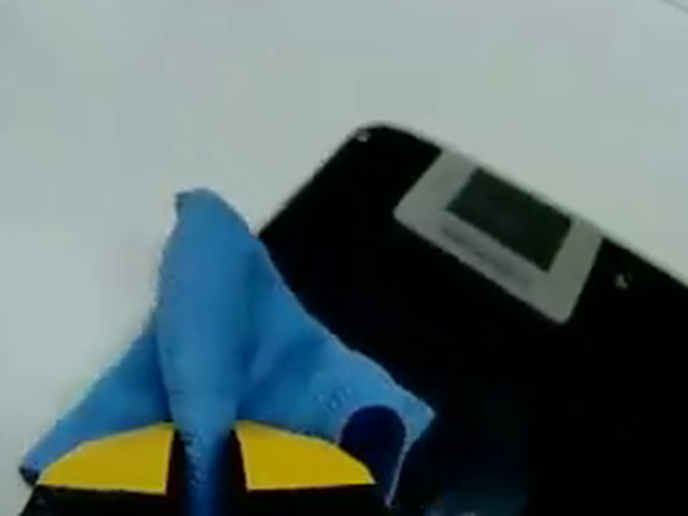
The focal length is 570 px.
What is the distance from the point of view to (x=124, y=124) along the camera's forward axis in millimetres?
199

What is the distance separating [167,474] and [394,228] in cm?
11.2

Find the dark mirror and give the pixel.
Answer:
[625, 405]

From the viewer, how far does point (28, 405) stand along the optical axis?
0.131 metres

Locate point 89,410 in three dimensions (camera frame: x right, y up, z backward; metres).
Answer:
(-0.054, -0.036, -0.115)

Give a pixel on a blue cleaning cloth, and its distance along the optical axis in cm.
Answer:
(223,338), 11.5 cm

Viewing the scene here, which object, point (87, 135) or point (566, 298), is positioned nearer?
point (566, 298)

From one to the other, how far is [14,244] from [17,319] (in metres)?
0.029

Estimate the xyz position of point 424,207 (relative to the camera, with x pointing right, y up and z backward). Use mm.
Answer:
(27, 16, -188)

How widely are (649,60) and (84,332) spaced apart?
0.320 m

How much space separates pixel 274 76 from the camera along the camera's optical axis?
8.97 inches

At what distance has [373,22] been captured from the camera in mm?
265

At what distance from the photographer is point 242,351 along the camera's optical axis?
0.117 metres

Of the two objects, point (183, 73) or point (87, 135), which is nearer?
point (87, 135)

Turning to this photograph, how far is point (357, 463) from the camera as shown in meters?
0.100

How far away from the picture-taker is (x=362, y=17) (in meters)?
0.266

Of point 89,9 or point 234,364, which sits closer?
point 234,364

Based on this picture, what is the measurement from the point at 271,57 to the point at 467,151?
0.094 metres

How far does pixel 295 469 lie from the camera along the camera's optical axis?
97 mm
